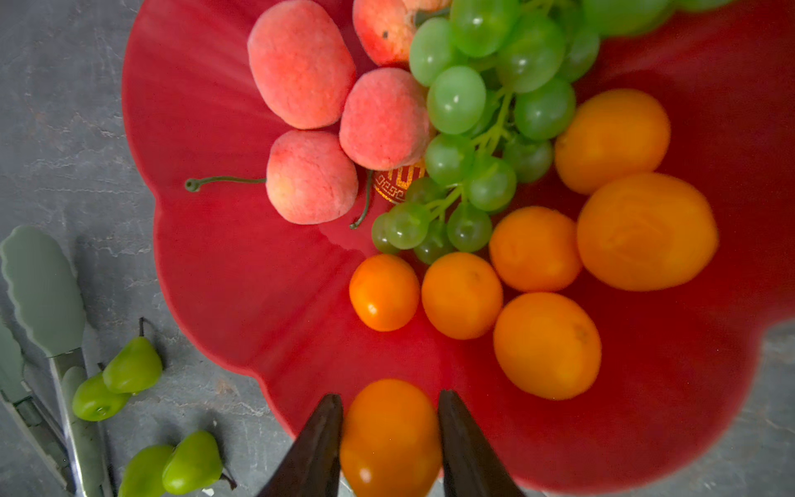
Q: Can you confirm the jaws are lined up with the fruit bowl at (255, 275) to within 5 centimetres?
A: No.
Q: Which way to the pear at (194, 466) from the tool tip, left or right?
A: Left.
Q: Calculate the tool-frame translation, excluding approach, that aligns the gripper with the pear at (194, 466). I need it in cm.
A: Left by 12.5 centimetres and down by 10.7 centimetres.
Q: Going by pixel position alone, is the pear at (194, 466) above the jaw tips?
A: No.
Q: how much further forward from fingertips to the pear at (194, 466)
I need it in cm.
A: 3.7 centimetres.
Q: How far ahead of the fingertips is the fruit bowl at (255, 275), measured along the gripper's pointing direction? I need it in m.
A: 0.058 metres.
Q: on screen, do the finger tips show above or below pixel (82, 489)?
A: Above.
